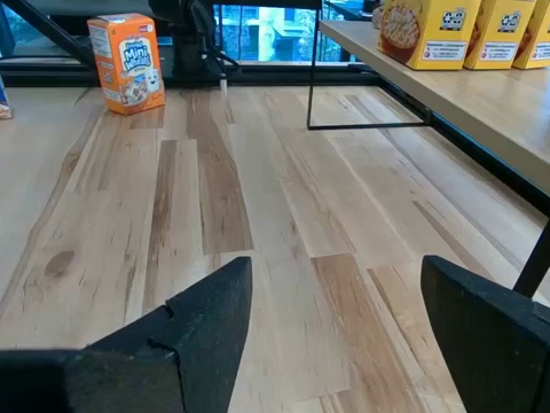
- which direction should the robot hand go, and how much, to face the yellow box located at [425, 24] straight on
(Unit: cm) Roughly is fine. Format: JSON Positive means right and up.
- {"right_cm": 8, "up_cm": 9}
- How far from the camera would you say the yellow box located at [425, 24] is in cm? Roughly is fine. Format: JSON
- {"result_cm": 27}
